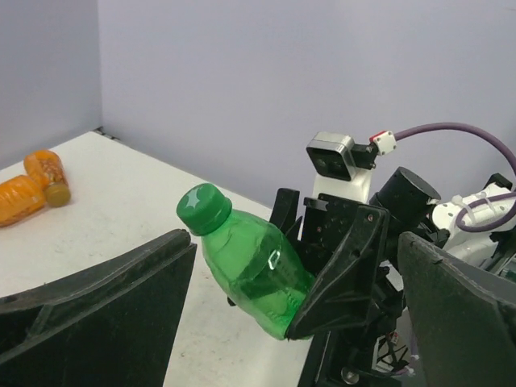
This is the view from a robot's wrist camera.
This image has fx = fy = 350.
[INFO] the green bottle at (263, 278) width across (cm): 5.4
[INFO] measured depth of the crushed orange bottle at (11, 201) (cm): 58.3
